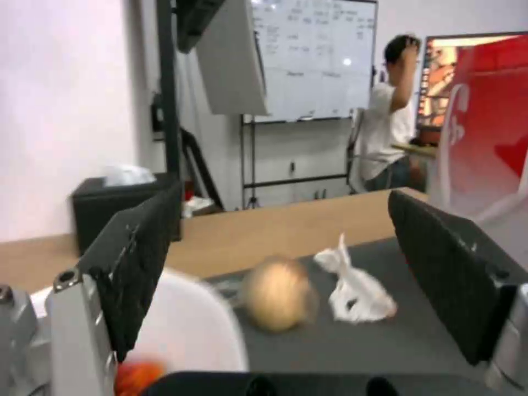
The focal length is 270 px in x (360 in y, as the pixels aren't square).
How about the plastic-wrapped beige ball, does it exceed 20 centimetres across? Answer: no
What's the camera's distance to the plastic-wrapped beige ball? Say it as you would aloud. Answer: thirty-four centimetres
